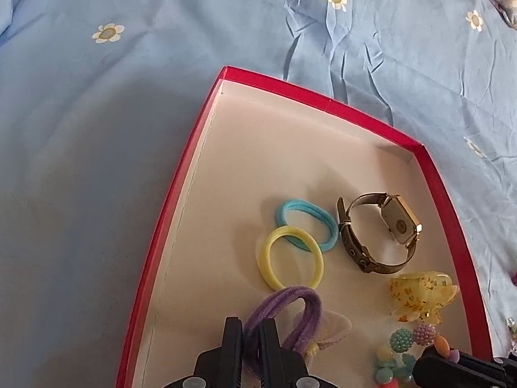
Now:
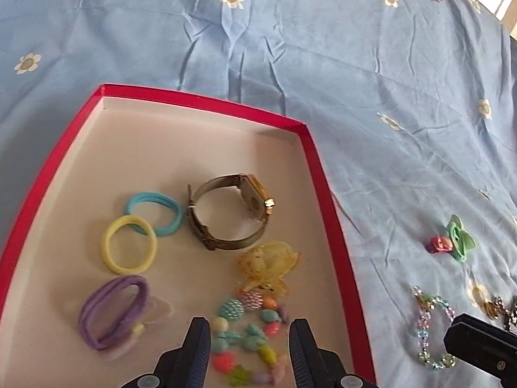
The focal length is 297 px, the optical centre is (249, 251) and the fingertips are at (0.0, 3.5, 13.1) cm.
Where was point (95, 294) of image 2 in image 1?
[261, 307]
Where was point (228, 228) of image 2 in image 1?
[376, 249]
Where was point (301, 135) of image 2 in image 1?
[418, 156]
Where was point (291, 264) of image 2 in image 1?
[450, 297]
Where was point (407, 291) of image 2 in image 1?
[504, 322]
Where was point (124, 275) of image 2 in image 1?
[292, 289]
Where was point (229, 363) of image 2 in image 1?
out of view
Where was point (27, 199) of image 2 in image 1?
[170, 189]
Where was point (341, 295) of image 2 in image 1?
[468, 327]
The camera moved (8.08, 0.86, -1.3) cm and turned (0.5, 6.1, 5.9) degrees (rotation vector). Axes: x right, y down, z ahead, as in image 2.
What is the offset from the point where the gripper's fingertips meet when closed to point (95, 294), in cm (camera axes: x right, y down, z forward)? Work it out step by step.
In image 1: (261, 307)
Lens distortion: too large to triangulate
Estimated depth ≈ 14.3 cm
Right of the camera ≈ -8.2 cm
Down from the camera ≈ 2.3 cm
Offset = (right, down, depth) - fingertips = (-8.2, 2.3, 14.3) - (0.0, 3.5, 13.1) = (-8.2, -1.2, 1.2) cm
Between the fingers? no
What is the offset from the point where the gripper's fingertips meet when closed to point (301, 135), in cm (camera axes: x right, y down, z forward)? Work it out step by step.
In image 1: (418, 156)
Lens distortion: too large to triangulate
Estimated depth ≈ 28.8 cm
Right of the camera ≈ 5.4 cm
Down from the camera ≈ -12.0 cm
Offset = (right, down, depth) - fingertips = (5.4, -12.0, 28.8) - (0.0, 3.5, 13.1) = (5.4, -15.5, 15.7) cm
Between the fingers? no
